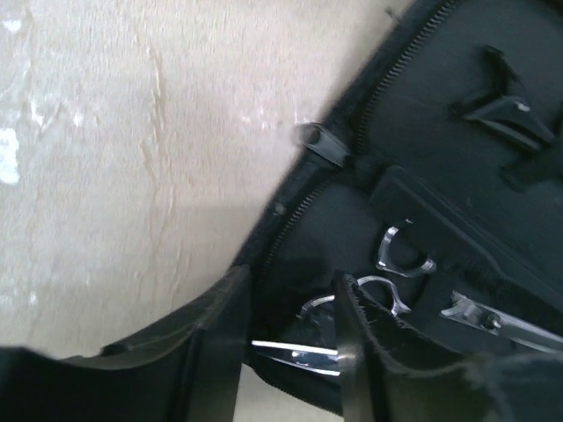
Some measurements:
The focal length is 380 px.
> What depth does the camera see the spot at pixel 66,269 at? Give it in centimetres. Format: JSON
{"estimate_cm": 14.3}
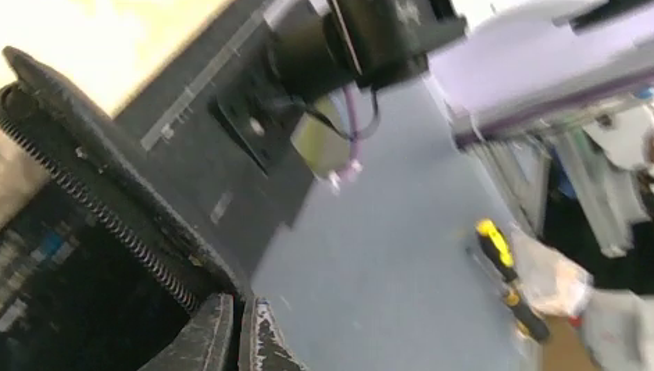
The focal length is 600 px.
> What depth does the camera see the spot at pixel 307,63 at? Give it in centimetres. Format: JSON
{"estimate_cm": 46.1}
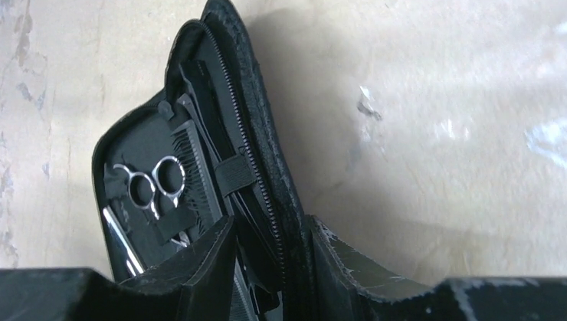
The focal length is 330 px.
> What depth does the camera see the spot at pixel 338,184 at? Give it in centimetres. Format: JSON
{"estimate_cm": 16.2}
